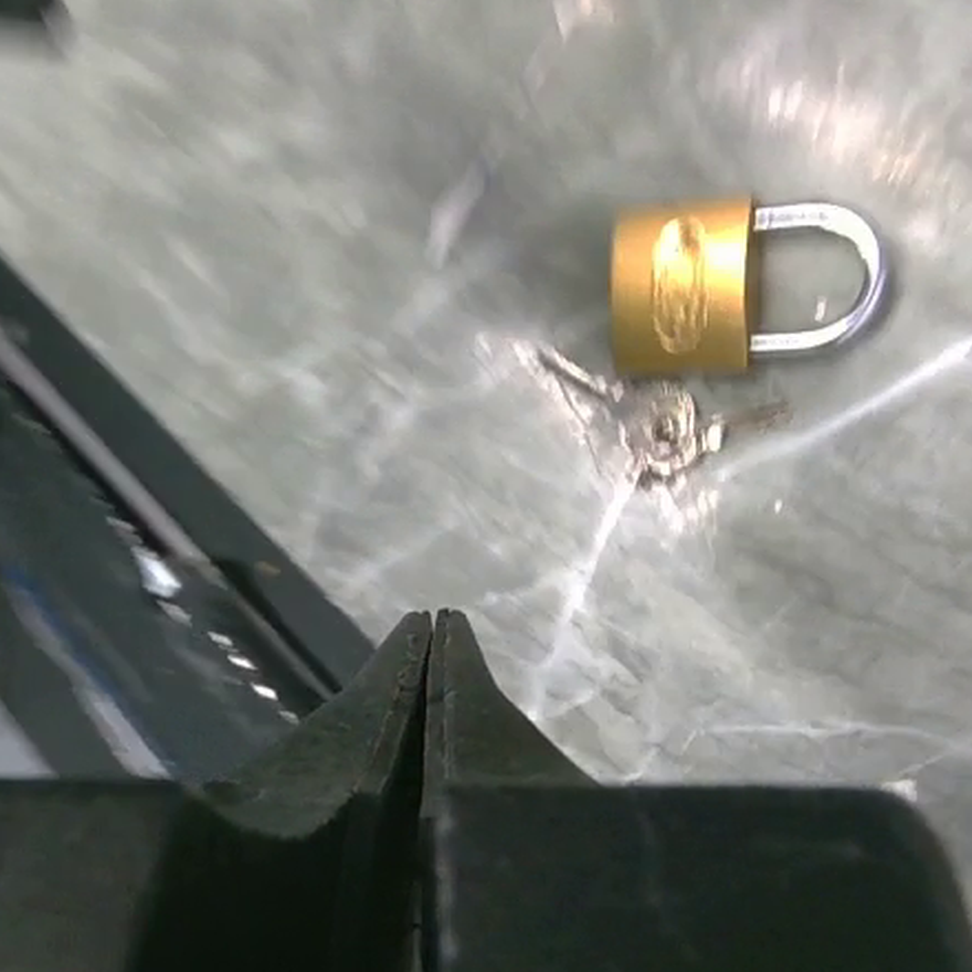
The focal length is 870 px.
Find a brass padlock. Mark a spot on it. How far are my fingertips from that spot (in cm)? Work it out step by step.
Where the fingertips would meet: pixel (433, 629), depth ≈ 14.9 cm
Brass padlock: pixel (681, 277), depth ≈ 19.0 cm
Forward = object depth − fingertip depth = 19.0 − 14.9 = 4.1 cm
Right of the fingertips ≈ 5.3 cm
Down from the fingertips ≈ -7.2 cm
Distance = √(forward² + right² + down²) = √(4.1² + 5.3² + (-7.2)²) = 9.8 cm
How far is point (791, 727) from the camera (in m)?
0.201
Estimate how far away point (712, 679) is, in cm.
21.0
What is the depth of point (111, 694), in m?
0.329
